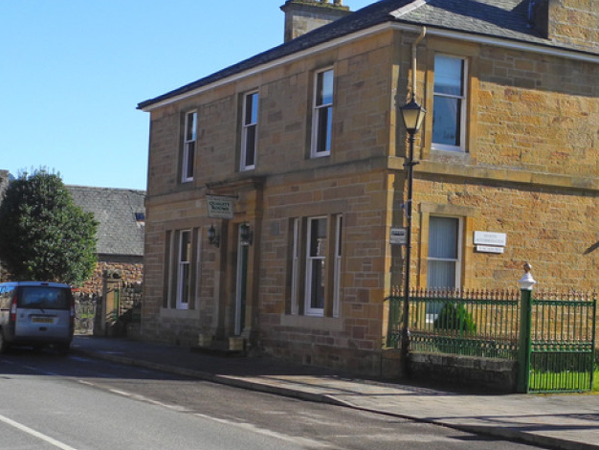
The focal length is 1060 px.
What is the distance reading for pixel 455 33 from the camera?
20.9 meters

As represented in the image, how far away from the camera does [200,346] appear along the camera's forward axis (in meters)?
26.5

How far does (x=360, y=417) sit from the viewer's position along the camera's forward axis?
48.3ft

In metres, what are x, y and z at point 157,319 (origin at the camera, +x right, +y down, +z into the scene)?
(-4.02, 2.68, 30.65)

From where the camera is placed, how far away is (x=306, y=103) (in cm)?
2392

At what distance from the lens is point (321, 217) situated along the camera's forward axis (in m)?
23.2

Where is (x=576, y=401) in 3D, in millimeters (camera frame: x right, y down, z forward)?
(4276, 2730, 16149)

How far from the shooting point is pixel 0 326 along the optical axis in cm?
2679

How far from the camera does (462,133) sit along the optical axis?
2135 cm

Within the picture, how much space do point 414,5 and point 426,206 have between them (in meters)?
4.14

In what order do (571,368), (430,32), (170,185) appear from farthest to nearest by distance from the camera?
(170,185)
(430,32)
(571,368)

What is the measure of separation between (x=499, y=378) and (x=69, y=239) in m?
32.0

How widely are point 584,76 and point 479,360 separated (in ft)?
25.4

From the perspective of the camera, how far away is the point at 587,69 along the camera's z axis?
22.4 m

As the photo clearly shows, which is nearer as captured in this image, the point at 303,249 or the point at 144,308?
the point at 303,249

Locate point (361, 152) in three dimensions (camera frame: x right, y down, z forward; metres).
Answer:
(1.26, -1.48, 21.63)

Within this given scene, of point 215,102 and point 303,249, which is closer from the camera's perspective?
point 303,249

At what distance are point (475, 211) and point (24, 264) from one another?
29327mm

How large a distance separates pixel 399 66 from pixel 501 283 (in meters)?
4.89

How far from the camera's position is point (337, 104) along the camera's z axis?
2266 centimetres

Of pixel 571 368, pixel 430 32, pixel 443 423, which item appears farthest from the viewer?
pixel 430 32

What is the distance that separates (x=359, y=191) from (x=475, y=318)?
159 inches

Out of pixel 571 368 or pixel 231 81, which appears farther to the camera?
pixel 231 81
